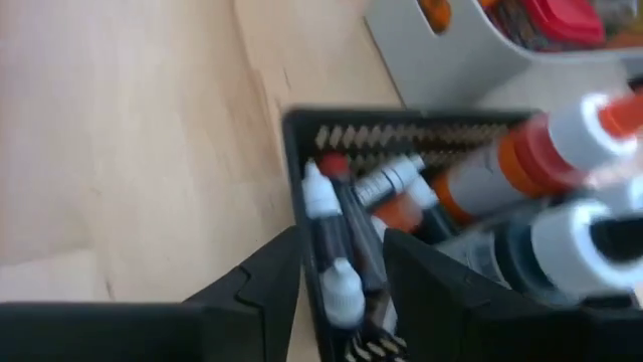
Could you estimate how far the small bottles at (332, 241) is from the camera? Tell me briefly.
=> 0.136 metres or so.
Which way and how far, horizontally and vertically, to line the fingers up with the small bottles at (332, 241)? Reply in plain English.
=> 0.005 metres to the left and 0.015 metres down, then it's aligned.
